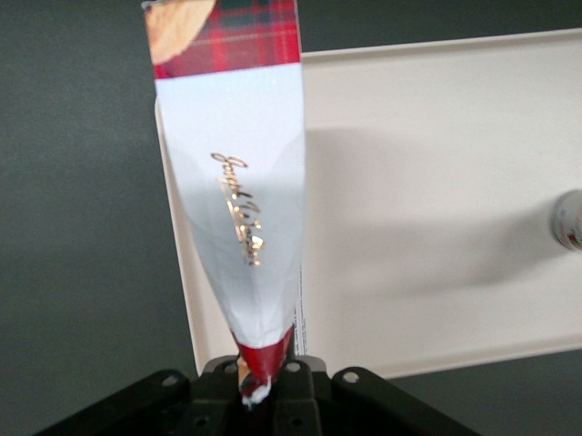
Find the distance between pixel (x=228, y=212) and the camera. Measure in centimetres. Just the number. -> 10.3
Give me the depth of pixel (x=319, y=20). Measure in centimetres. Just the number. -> 26.7
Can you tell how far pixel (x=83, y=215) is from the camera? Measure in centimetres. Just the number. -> 27.1
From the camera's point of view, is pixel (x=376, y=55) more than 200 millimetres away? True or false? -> true
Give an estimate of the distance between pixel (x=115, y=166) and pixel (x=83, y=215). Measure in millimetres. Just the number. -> 46
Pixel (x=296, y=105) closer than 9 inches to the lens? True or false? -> true
